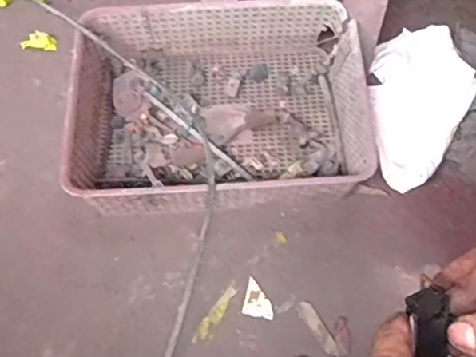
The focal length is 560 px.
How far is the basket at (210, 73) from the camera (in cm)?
72.9
